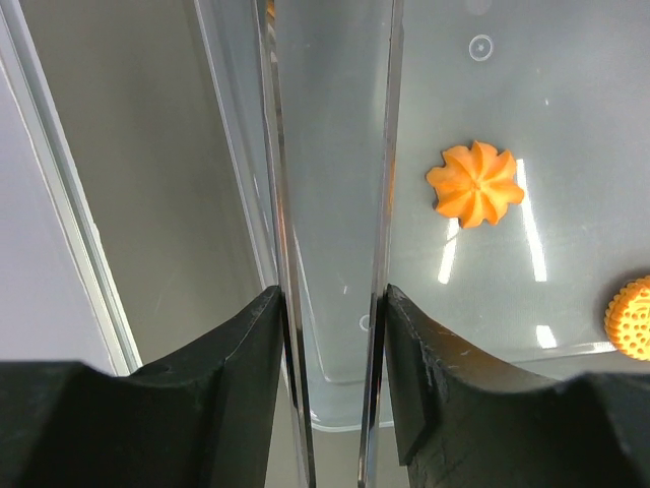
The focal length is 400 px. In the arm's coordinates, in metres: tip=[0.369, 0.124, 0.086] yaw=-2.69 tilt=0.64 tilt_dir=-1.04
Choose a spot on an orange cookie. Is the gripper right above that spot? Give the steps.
Orange cookie: pixel (628, 312)
Going straight down, the gripper lands at: (342, 251)
Offset right in the picture ≈ 0.148 m
Offset up in the picture ≈ -0.030 m
Picture right, in the arm's axes = (cos(yaw), sin(yaw)) = (cos(-2.69), sin(-2.69)) = (-0.900, -0.436)
Picture up, in the arm's axes = (-sin(yaw), cos(yaw)) = (0.436, -0.900)
Move = offset right × picture right + offset up × picture up = 0.148 × (-0.900, -0.436) + (-0.030) × (0.436, -0.900) = (-0.146, -0.038) m
Goal = tip + move = (0.369, 0.124) + (-0.146, -0.038) = (0.223, 0.086) m
Length of the move = √((-0.146)² + (-0.038)²) = 0.151 m
Lined up (within 0.02 m)? 0.151 ≥ 0.02, so no
